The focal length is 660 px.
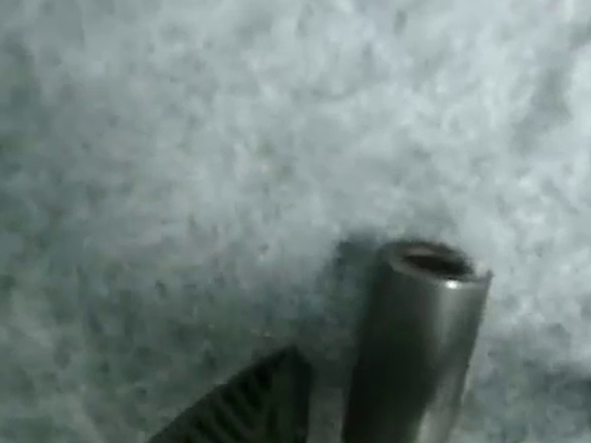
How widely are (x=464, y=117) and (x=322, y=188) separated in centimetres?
2.5

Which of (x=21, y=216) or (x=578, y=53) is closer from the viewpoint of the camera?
(x=578, y=53)

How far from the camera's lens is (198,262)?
0.114 m

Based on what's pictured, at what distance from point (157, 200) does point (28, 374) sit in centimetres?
4.3

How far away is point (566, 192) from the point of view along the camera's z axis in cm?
9.7

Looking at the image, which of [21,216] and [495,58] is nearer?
[495,58]

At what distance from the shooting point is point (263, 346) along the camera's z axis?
0.116 metres

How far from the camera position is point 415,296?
0.100m

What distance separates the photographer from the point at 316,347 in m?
0.114

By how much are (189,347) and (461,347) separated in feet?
0.156

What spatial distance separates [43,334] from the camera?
0.405 feet

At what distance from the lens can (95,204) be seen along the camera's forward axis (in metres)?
0.114

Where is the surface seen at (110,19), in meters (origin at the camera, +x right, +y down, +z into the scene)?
(-0.028, -0.030, 0.105)

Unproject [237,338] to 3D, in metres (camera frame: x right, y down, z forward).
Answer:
(-0.010, 0.020, 0.117)

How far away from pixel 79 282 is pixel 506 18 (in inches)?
3.22

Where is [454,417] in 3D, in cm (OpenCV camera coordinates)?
(2.7, 3.3, 10.9)

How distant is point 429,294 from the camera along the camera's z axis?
0.099 m

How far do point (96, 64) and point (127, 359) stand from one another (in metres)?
0.051

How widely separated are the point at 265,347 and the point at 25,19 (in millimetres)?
64

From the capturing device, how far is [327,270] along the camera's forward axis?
11.0 cm
